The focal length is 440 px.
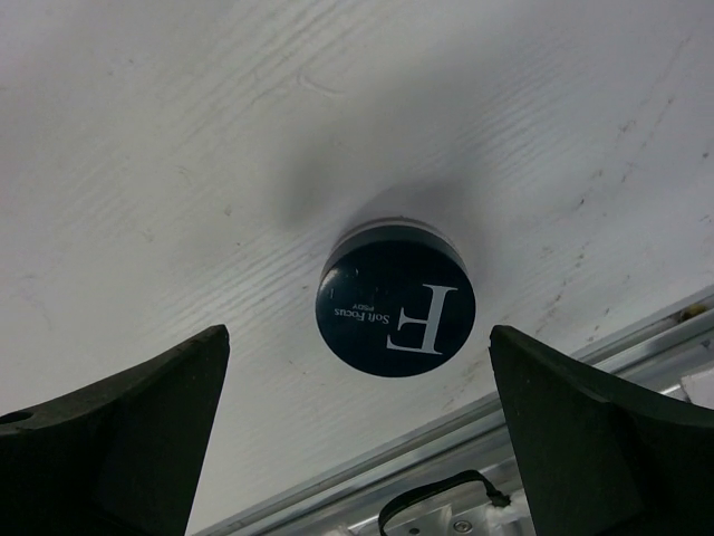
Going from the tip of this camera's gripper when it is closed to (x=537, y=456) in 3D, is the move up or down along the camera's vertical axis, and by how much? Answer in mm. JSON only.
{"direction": "down", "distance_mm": 24}

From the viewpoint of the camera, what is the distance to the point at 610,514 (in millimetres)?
78

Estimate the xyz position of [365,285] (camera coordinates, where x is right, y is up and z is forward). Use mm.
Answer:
(1, -5, 165)

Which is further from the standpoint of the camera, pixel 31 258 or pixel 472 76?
pixel 31 258

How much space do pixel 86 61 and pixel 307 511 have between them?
253mm

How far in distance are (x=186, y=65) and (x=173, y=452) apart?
5.18 inches

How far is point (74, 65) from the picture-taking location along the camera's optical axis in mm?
160

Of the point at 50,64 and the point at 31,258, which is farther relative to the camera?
the point at 31,258

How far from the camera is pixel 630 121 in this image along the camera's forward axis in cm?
16.0

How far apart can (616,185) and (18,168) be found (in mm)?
241

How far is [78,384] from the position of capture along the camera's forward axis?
0.747ft

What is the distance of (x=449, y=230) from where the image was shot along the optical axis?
182 mm

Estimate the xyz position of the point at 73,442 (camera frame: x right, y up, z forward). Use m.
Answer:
(-0.047, -0.028, 0.071)

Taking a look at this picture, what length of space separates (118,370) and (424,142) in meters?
0.187

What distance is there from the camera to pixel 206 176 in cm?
17.7

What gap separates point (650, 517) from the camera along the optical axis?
0.224ft

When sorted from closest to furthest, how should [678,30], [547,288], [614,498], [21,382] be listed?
[614,498]
[678,30]
[547,288]
[21,382]

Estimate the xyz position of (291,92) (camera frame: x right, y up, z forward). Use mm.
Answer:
(-26, 66, 161)

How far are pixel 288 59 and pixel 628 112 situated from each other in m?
0.125

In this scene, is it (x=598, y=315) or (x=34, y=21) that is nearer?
(x=34, y=21)

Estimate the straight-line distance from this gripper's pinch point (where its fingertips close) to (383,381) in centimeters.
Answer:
7.7

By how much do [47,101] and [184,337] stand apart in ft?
0.370

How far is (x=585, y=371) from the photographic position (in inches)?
3.95

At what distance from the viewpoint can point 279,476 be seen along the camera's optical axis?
9.89 inches

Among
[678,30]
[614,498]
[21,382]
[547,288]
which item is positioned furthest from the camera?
[21,382]

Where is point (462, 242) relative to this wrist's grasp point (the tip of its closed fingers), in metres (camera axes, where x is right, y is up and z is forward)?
(0.044, 0.035, 0.036)

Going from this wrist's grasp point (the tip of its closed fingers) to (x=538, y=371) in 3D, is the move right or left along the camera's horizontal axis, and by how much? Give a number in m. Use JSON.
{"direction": "right", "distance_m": 0.046}
